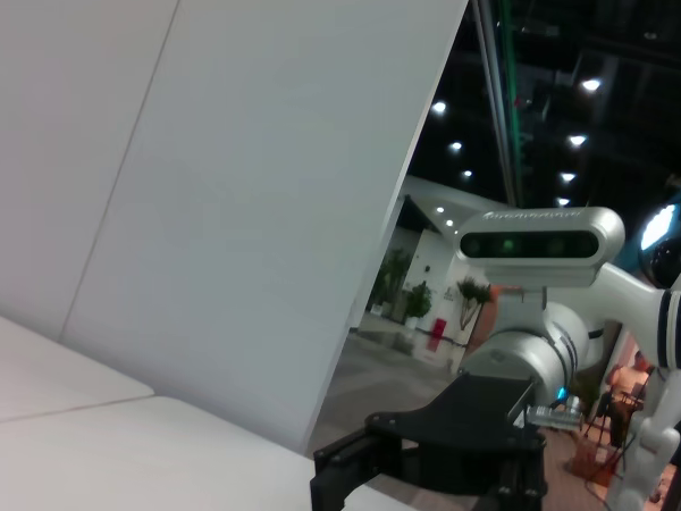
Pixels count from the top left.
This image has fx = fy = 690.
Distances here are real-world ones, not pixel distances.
(1) Distance of the spot at pixel (607, 173) relative to the spot at pixel (90, 189)?
Solution: 5.24 m
(2) How far is it from the spot at pixel (398, 254) over to the spot at pixel (471, 107)?
Solution: 1.29 m
(3) What's nearer the camera in this picture, the spot at pixel (90, 189) or the spot at pixel (607, 173)?
Solution: The spot at pixel (90, 189)
(4) Which of the two, the spot at pixel (1, 392) or the spot at pixel (454, 114), is further from the camera?
Solution: The spot at pixel (454, 114)
